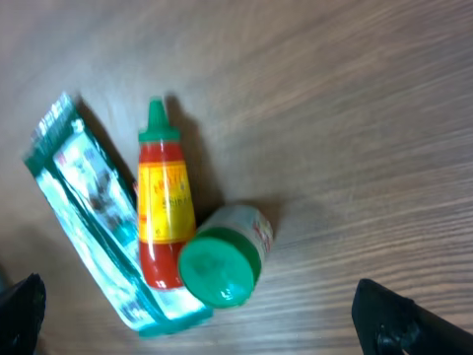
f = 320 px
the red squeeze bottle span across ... 48 mm
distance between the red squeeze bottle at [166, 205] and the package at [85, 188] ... 128 mm
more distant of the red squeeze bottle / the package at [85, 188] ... The package
